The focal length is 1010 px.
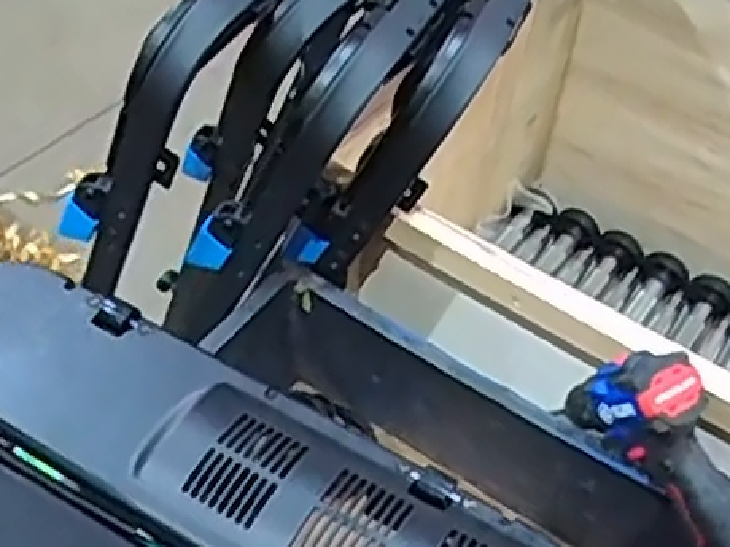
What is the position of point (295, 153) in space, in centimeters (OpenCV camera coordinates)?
(-5.5, -9.4, 79.5)

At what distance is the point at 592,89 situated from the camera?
1402mm

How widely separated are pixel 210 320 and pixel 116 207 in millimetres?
384

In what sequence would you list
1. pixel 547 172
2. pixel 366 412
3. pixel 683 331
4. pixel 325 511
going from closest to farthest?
1. pixel 325 511
2. pixel 366 412
3. pixel 683 331
4. pixel 547 172

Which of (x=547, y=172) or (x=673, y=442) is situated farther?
(x=547, y=172)

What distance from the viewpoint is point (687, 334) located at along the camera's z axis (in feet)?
4.444

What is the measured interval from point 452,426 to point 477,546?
35.8cm

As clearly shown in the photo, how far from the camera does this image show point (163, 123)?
2.598 feet

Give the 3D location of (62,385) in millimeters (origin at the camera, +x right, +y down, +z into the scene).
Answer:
(-181, 67, 609)

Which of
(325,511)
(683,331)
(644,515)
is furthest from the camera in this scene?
(683,331)

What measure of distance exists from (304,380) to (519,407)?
0.248 metres

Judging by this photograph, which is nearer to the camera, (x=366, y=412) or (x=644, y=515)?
(x=644, y=515)

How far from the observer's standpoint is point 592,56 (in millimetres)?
1364

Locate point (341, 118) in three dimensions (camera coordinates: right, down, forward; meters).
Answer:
(-0.018, -0.118, 0.770)

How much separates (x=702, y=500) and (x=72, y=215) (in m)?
0.564

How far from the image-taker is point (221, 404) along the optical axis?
2.022ft

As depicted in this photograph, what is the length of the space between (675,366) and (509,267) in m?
0.164

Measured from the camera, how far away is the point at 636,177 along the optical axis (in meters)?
1.451

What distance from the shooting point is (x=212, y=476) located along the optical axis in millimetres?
565

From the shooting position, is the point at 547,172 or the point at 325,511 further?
the point at 547,172

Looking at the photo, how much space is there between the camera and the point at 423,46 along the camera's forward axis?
799 mm

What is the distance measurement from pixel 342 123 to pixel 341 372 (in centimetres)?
27.4

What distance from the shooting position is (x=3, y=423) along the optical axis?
591mm
